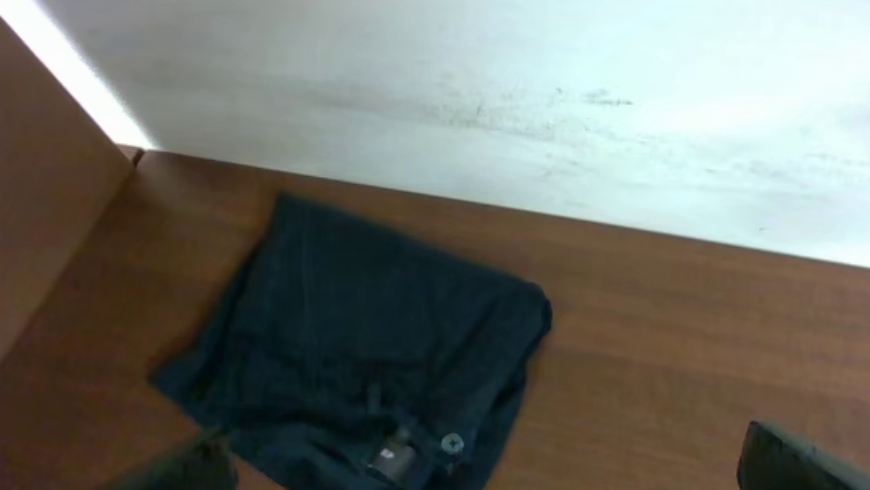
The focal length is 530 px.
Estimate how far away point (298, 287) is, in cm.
48.9
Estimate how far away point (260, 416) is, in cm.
44.4
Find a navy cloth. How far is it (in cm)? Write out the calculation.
Pixel: (369, 337)
Edge pixels: (241, 267), (500, 451)
Size in the image = √((500 − 241)² + (451 − 267)²) = 318 px
Actual size ≈ 30.1 cm
Distance from the camera = focal length × actual size ÷ size in the image = 530 × 30.1 ÷ 318 = 50.2 cm
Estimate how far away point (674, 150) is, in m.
0.464
